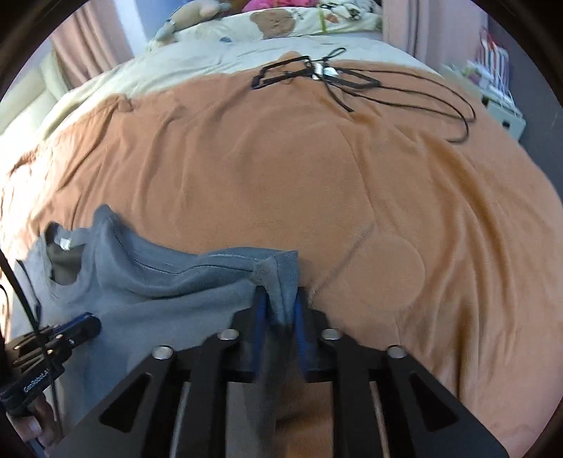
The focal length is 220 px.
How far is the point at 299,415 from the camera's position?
0.365ft

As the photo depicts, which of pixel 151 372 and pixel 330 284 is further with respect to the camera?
pixel 330 284

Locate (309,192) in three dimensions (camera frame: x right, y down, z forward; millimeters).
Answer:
(22, -37, 176)

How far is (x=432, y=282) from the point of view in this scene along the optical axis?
13.0 centimetres

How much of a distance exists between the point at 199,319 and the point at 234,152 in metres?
0.162

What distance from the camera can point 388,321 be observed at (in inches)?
4.87

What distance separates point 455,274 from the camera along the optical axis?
0.129m

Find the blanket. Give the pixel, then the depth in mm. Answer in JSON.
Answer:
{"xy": [281, 169], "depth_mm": 193}

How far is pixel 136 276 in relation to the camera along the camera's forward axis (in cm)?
14.5

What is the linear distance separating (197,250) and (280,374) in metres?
0.105

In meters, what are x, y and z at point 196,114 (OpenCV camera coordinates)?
(-0.130, -0.190, 0.292)

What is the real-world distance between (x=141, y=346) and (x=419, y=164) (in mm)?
270

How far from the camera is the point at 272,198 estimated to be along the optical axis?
0.177 meters

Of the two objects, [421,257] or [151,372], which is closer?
[151,372]

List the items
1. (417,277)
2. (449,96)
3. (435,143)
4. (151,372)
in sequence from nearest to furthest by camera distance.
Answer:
(151,372)
(417,277)
(435,143)
(449,96)

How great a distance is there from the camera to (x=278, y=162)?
19.9 centimetres

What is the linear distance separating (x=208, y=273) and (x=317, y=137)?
166 millimetres

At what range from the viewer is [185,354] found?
0.071m

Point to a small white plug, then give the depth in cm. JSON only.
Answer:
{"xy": [325, 72], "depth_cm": 31.2}
